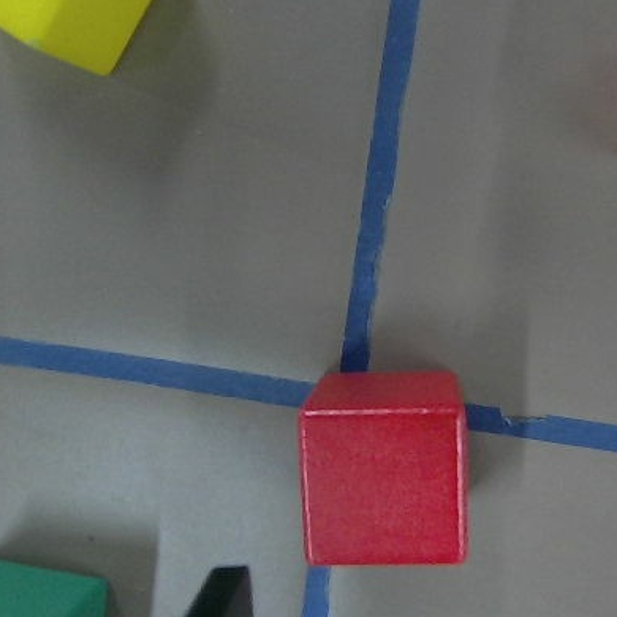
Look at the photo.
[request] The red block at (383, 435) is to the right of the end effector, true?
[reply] no
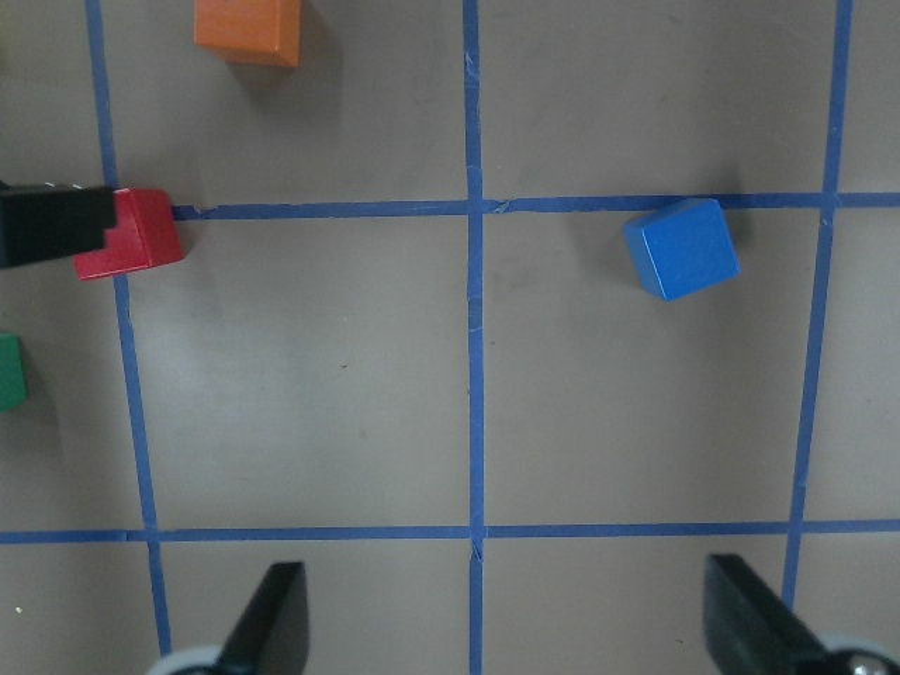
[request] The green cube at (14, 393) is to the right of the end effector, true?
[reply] no
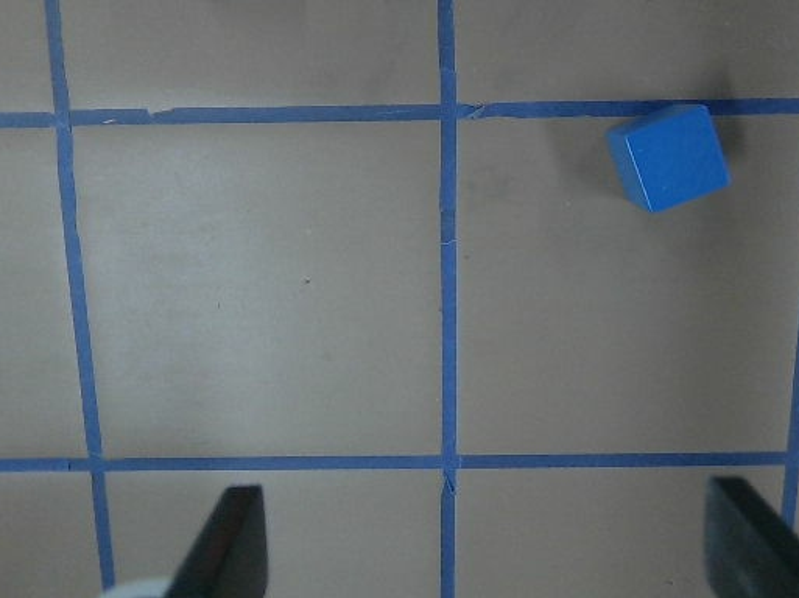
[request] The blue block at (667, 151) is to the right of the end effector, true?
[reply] yes
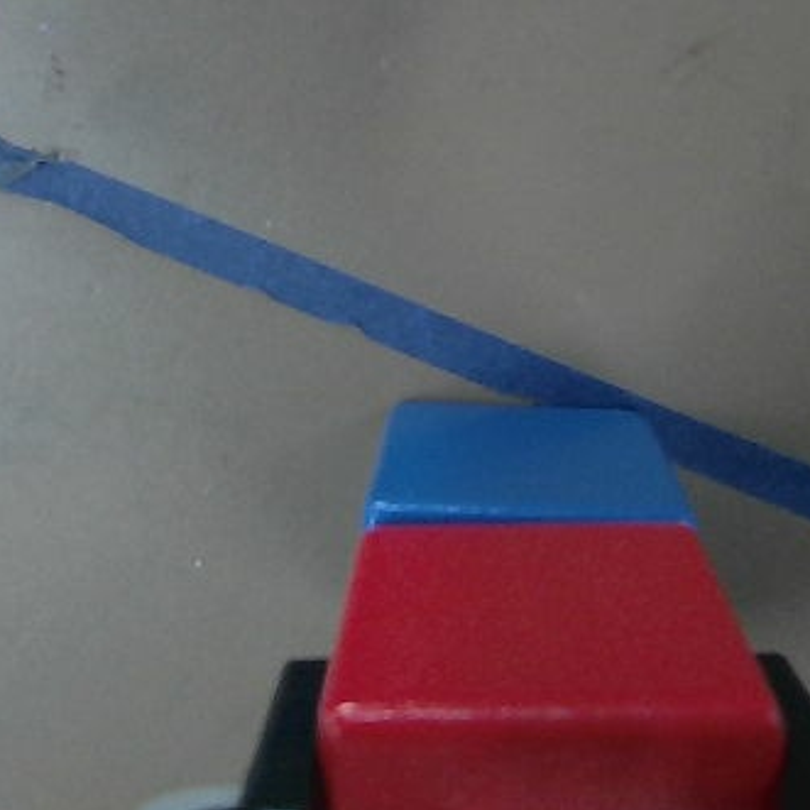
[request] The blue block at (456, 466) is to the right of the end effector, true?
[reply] no
